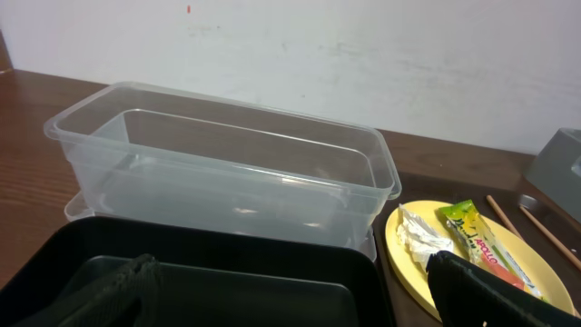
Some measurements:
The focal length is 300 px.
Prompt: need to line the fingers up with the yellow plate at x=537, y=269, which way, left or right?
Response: Right

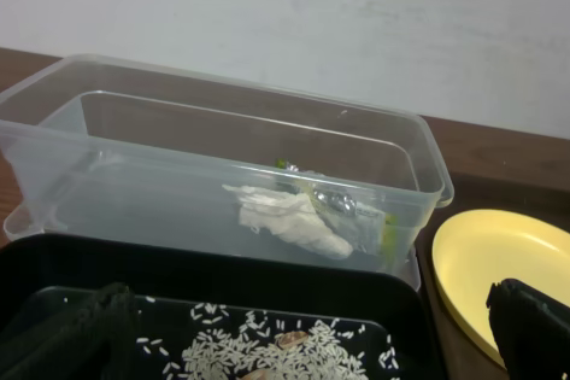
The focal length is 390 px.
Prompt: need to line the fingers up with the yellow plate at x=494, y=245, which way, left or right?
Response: Right

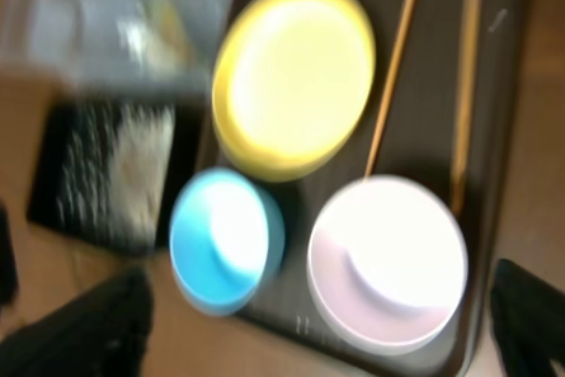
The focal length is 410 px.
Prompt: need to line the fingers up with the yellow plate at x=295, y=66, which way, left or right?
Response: Left

